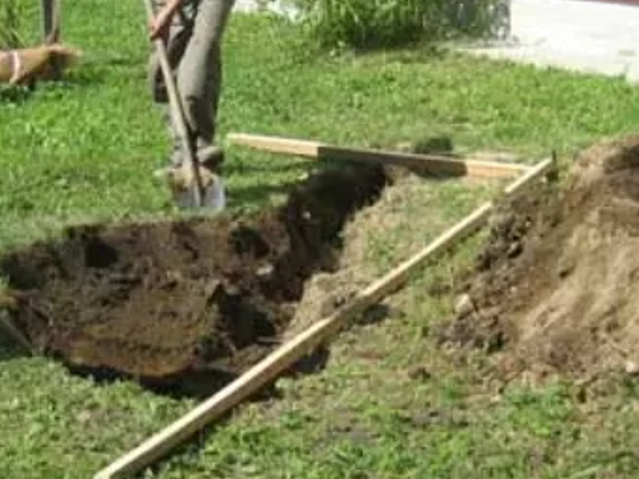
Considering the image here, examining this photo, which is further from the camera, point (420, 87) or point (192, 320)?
point (420, 87)

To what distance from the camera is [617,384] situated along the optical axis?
4.82 m

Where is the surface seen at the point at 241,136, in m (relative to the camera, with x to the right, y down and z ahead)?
(-0.41, -0.55, 8.06)

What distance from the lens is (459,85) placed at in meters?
9.56

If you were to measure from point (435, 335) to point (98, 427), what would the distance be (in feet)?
4.10

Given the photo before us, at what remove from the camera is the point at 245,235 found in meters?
6.59

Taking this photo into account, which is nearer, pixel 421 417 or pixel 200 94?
pixel 421 417

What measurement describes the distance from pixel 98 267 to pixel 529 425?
2357 millimetres

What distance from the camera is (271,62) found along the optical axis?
10798 millimetres

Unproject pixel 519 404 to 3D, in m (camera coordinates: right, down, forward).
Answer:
(0.62, 0.51, 4.81)

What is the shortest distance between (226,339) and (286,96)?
415 centimetres

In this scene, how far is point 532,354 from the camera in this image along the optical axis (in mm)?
5063

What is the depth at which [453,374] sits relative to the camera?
16.6 ft

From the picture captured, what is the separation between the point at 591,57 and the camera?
10.2 meters

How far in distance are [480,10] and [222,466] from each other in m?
7.05

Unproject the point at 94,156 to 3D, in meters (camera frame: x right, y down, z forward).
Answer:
(-1.19, -0.44, 8.07)

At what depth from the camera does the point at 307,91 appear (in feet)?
31.9

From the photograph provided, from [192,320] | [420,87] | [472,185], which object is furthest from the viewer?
[420,87]

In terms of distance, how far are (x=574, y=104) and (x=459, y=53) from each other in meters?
1.87

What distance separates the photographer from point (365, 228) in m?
6.65

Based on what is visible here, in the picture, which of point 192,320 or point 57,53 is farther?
point 57,53

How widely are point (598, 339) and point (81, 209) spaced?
2.91 metres

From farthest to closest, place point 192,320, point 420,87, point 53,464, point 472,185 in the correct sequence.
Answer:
point 420,87 > point 472,185 > point 192,320 > point 53,464
